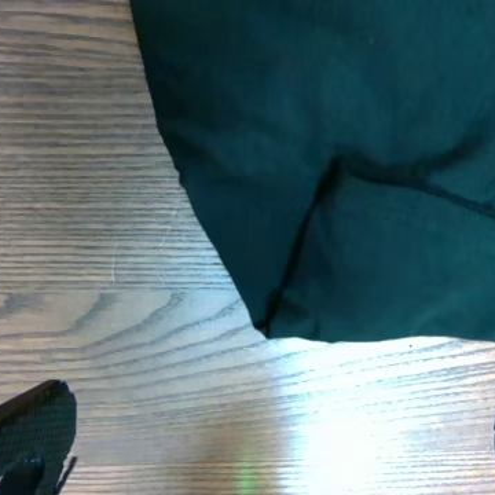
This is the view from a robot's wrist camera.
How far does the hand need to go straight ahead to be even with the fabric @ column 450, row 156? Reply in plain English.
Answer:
The fabric @ column 450, row 156 is 0.092 meters ahead.
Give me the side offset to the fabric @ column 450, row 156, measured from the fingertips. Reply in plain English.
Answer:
For the fabric @ column 450, row 156: 0.060 meters right.
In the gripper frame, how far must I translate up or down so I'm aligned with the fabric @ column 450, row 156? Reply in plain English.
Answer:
About 0.030 meters up.
